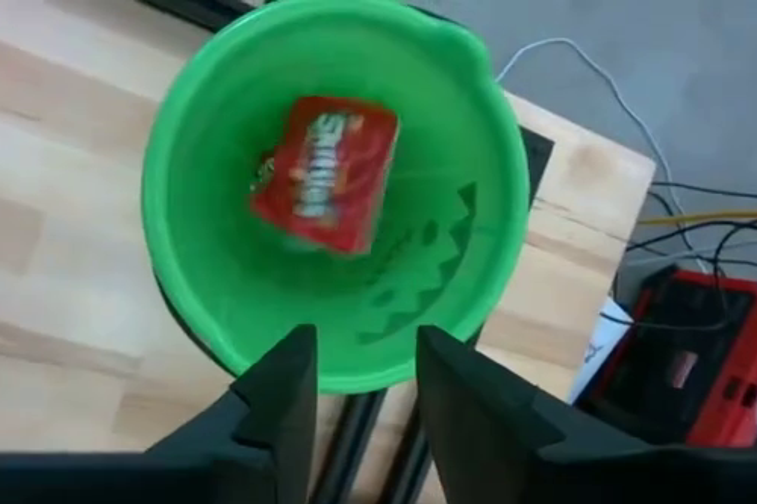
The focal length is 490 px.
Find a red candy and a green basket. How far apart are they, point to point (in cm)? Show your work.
Red candy: pixel (320, 196), depth ≈ 27.9 cm
Green basket: pixel (336, 47), depth ≈ 22.2 cm
Gap in the image plane ≈ 6.0 cm
Depth gap = 27.9 − 22.2 = 5.7 cm
Total distance = √(gap in the image plane² + depth gap²) = √(6.0² + 5.7²) = 8.3 cm
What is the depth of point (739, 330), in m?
1.129
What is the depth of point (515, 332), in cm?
38.8
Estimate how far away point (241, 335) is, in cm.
21.5
